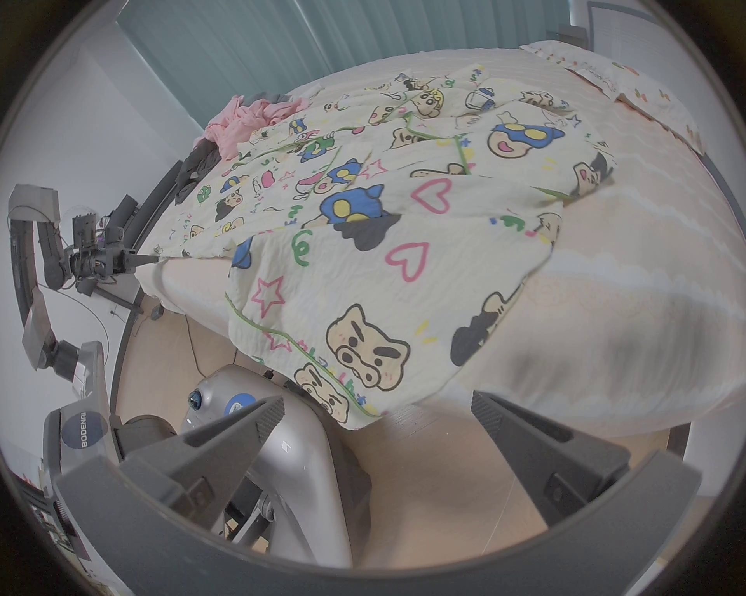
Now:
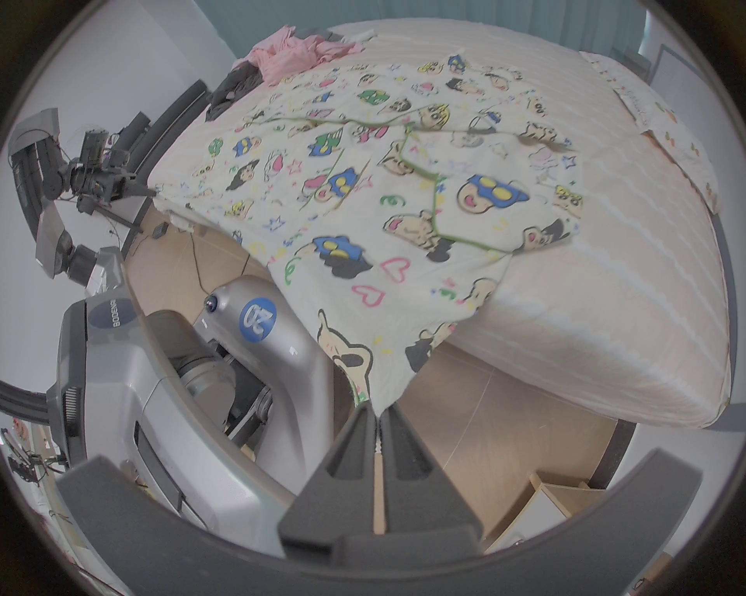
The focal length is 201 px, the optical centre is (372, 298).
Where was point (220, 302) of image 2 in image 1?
[204, 398]
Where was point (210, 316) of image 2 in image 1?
[197, 413]
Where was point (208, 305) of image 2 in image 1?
[192, 402]
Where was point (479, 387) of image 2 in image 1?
hidden
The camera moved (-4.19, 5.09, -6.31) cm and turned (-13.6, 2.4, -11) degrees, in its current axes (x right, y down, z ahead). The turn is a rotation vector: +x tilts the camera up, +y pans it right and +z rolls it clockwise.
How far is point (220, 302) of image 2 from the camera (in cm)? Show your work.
In image 1: (204, 398)
Lens distortion: too large to triangulate
Depth by eye ≈ 39.7 cm
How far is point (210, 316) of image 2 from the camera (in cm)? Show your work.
In image 1: (197, 413)
Lens distortion: too large to triangulate
Depth by eye ≈ 39.8 cm
